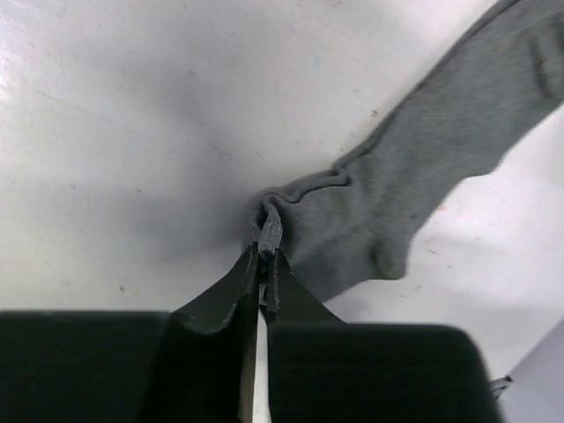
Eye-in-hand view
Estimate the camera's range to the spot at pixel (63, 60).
~10.2 centimetres
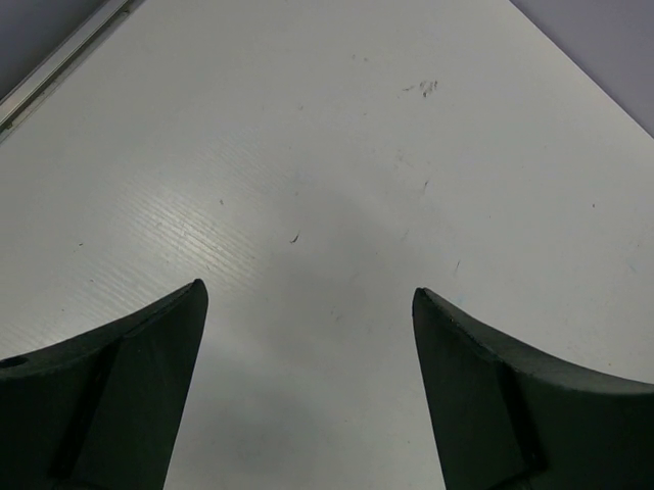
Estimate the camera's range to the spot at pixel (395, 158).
~38.6 centimetres
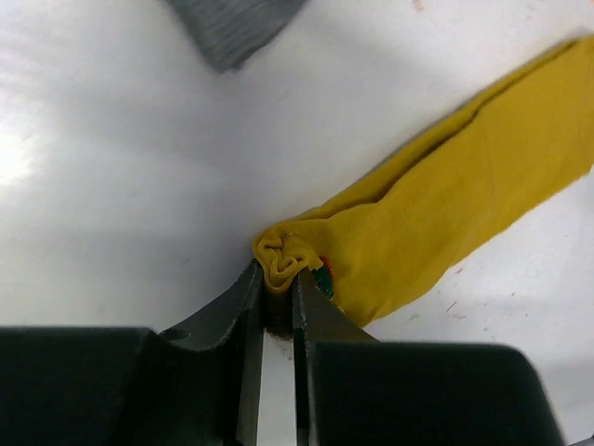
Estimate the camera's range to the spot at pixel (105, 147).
~11.3 centimetres
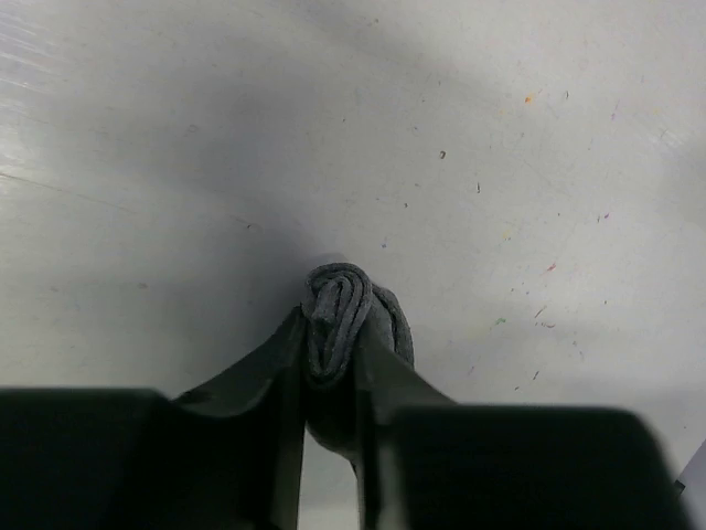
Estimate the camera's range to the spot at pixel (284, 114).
~12.6 centimetres
